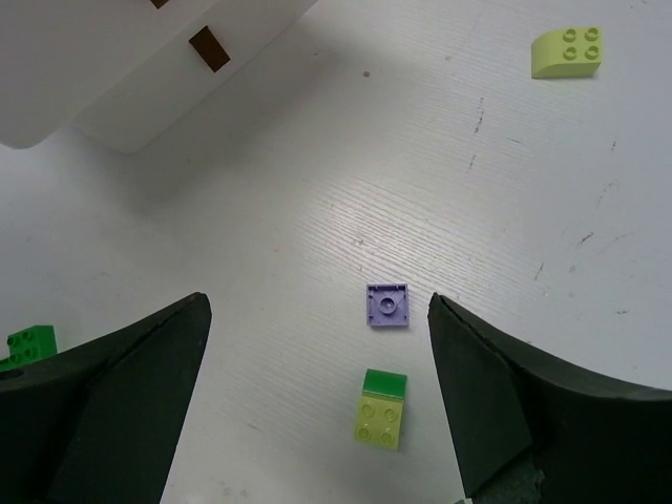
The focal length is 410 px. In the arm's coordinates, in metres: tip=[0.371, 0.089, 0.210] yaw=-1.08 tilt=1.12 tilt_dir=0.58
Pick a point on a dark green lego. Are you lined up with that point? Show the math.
Dark green lego: at (379, 382)
Spot straight below the gripper: (372, 330)
Offset right in the image ≈ 0.006 m
Offset up in the image ≈ -0.041 m
Image right, in the arm's axes = (cos(yaw), sin(yaw)) = (cos(-1.08), sin(-1.08)) = (0.471, -0.882)
Image up, in the arm's axes = (-sin(yaw), cos(yaw)) = (0.882, 0.471)
Move = offset right × image right + offset up × image up = 0.006 × (0.471, -0.882) + (-0.041) × (0.882, 0.471) = (-0.033, -0.025) m
Target = tip + move = (0.371, 0.089) + (-0.033, -0.025) = (0.338, 0.064) m
Length of the move = √((-0.033)² + (-0.025)²) = 0.041 m
Lined up (within 0.02 m)? 0.041 ≥ 0.02, so no
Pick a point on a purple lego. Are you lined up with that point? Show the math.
Purple lego: at (385, 299)
Spot straight below the gripper: (372, 330)
Offset right in the image ≈ 0.013 m
Offset up in the image ≈ 0.022 m
Image right, in the arm's axes = (cos(yaw), sin(yaw)) = (cos(-1.08), sin(-1.08)) = (0.471, -0.882)
Image up, in the arm's axes = (-sin(yaw), cos(yaw)) = (0.882, 0.471)
Move = offset right × image right + offset up × image up = 0.013 × (0.471, -0.882) + 0.022 × (0.882, 0.471) = (0.026, -0.001) m
Target = tip + move = (0.371, 0.089) + (0.026, -0.001) = (0.397, 0.088) m
Length of the move = √(0.026² + (-0.001)²) = 0.026 m
Lined up (within 0.02 m)? 0.026 ≥ 0.02, so no
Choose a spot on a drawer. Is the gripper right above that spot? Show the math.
Drawer: at (154, 95)
Spot straight below the gripper: (372, 330)
Offset right in the image ≈ -0.189 m
Offset up in the image ≈ 0.206 m
Image right, in the arm's axes = (cos(yaw), sin(yaw)) = (cos(-1.08), sin(-1.08)) = (0.471, -0.882)
Image up, in the arm's axes = (-sin(yaw), cos(yaw)) = (0.882, 0.471)
Move = offset right × image right + offset up × image up = -0.189 × (0.471, -0.882) + 0.206 × (0.882, 0.471) = (0.093, 0.264) m
Target = tip + move = (0.371, 0.089) + (0.093, 0.264) = (0.464, 0.353) m
Length of the move = √(0.093² + 0.264²) = 0.280 m
Lined up (within 0.02 m)? 0.280 ≥ 0.02, so no
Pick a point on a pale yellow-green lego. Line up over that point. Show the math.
Pale yellow-green lego: at (565, 51)
Spot straight below the gripper: (372, 330)
Offset right in the image ≈ 0.160 m
Offset up in the image ≈ 0.217 m
Image right, in the arm's axes = (cos(yaw), sin(yaw)) = (cos(-1.08), sin(-1.08)) = (0.471, -0.882)
Image up, in the arm's axes = (-sin(yaw), cos(yaw)) = (0.882, 0.471)
Move = offset right × image right + offset up × image up = 0.160 × (0.471, -0.882) + 0.217 × (0.882, 0.471) = (0.267, -0.039) m
Target = tip + move = (0.371, 0.089) + (0.267, -0.039) = (0.638, 0.050) m
Length of the move = √(0.267² + (-0.039)²) = 0.270 m
Lined up to begin with (within 0.02 m)? 0.270 ≥ 0.02, so no
